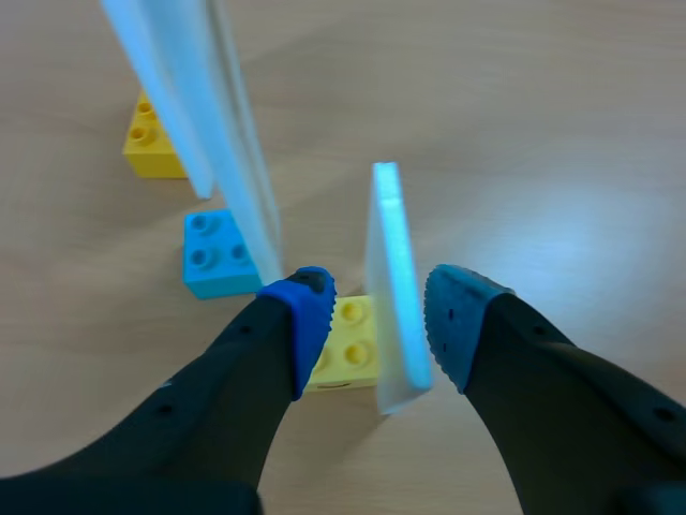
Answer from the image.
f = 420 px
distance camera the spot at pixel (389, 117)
8.7in.
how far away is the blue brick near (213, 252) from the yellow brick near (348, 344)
2.5in.
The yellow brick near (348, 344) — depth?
6.0in.
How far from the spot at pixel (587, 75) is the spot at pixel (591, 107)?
0.9in.
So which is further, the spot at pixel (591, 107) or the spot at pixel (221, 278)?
The spot at pixel (591, 107).
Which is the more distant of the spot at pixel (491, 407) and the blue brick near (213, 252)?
The blue brick near (213, 252).
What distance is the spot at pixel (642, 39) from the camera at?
9.7in.
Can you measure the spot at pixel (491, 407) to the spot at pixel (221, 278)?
4.2in.
